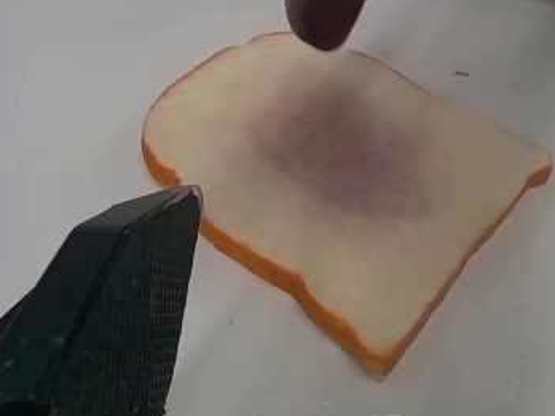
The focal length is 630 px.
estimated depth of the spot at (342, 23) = 15 cm
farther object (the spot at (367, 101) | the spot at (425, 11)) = The spot at (425, 11)
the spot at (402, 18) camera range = 30 cm
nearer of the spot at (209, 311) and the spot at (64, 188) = The spot at (209, 311)
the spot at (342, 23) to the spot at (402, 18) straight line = 16 cm
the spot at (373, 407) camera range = 19 cm
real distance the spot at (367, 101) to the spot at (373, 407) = 12 cm
